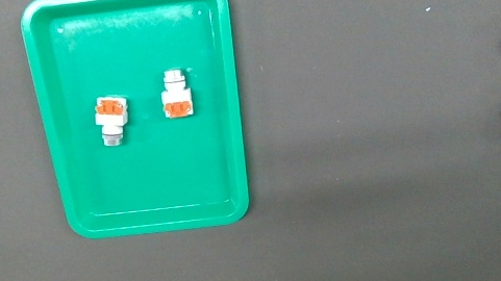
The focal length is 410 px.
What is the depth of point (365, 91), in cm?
55.7
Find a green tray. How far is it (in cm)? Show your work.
Location: (106, 43)
Opposite edges: (43, 122), (237, 97)
Size in pixels = √((237 - 43)² + (122 - 97)²) = 196 px
Real size ≈ 26.2 cm
Distance = focal length × real size / size in pixels = 410 × 26.2 / 196 = 54.8 cm
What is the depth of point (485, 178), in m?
0.596
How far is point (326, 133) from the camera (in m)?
0.575
